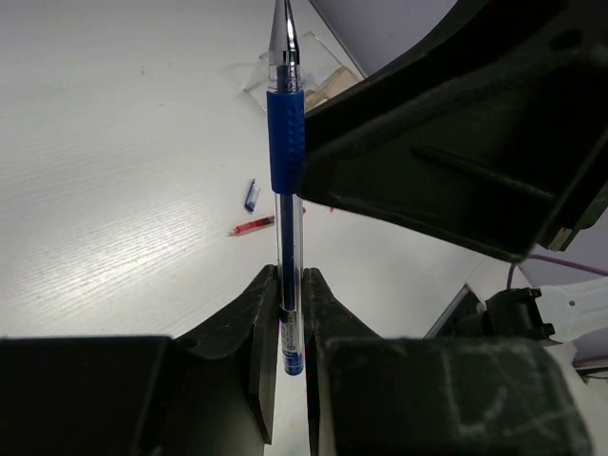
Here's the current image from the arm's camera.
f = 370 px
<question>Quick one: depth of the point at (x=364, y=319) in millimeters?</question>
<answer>498</answer>
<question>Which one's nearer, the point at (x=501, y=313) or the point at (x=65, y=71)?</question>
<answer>point at (x=65, y=71)</answer>
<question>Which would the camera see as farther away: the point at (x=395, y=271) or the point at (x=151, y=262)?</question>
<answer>point at (x=395, y=271)</answer>
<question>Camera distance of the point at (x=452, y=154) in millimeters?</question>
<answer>111</answer>
